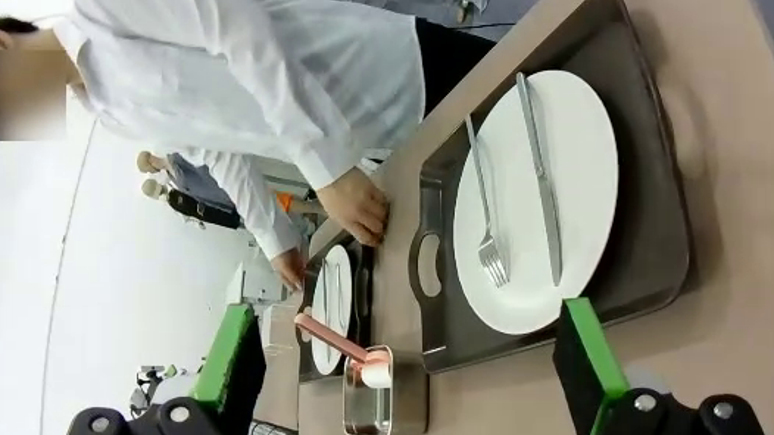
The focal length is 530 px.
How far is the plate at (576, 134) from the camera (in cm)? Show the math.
Physical size: about 25.5 cm
Opposite edges: (514, 334), (558, 70)
Size in pixels = sqrt((558 - 514)^2 + (334 - 70)^2) = 268 px
Distance = focal length * physical size / size in pixels = 530 * 25.5 / 268 = 50.4 cm
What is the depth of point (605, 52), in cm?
46.8
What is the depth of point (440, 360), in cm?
61.3
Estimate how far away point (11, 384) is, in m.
3.44
